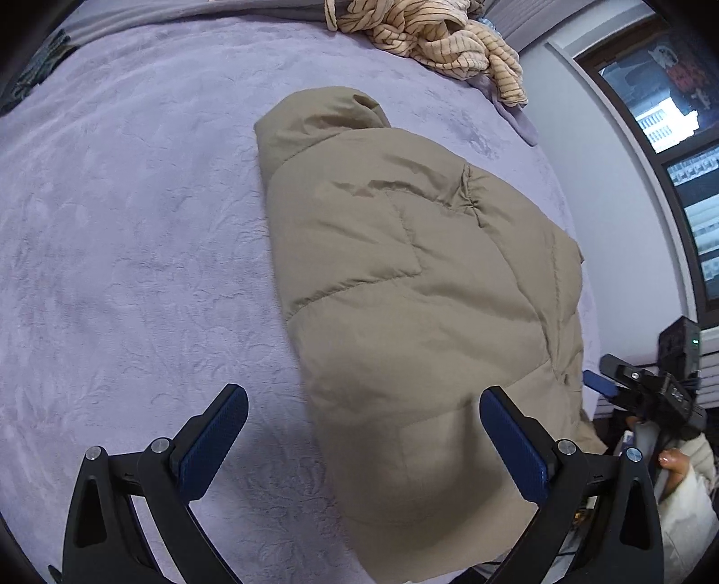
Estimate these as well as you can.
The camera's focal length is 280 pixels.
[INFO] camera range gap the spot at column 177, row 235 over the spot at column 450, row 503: 6.4 centimetres
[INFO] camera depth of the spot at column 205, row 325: 18.7 centimetres
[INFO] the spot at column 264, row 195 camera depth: 21.2 centimetres
